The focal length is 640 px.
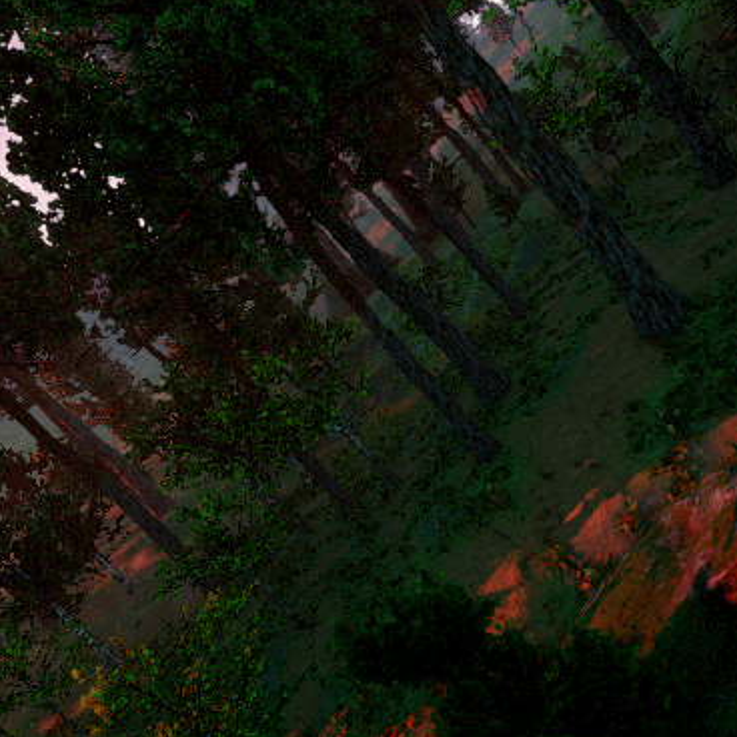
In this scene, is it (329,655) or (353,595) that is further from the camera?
(353,595)

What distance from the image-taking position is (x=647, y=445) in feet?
46.6

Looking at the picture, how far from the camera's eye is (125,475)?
1838 inches

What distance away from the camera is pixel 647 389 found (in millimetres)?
15935

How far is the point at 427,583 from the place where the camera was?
20.1 ft

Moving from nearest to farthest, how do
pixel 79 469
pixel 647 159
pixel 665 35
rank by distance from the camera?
pixel 79 469 < pixel 647 159 < pixel 665 35

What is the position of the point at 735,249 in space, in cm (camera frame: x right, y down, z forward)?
(1086, -351, 1746)

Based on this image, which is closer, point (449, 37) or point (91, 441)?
point (449, 37)

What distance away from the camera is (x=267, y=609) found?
25.4m

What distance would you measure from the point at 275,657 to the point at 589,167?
107 ft

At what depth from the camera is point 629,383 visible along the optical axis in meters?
16.7

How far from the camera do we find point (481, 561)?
16.3 metres

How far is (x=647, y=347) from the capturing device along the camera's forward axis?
17.2 meters

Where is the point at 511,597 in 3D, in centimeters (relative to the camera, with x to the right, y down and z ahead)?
(332, 513, 1447)

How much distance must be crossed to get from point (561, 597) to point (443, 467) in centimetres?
928

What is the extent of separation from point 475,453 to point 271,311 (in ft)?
81.9

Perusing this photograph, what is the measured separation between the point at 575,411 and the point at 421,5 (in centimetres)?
1152

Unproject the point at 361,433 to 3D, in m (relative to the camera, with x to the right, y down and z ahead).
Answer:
(-0.13, 3.79, 38.94)

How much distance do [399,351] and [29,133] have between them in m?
18.9

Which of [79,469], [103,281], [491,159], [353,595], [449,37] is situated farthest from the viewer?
[103,281]

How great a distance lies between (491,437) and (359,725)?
8.77m

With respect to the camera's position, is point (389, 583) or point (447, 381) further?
point (447, 381)

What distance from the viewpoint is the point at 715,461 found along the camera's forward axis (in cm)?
1233
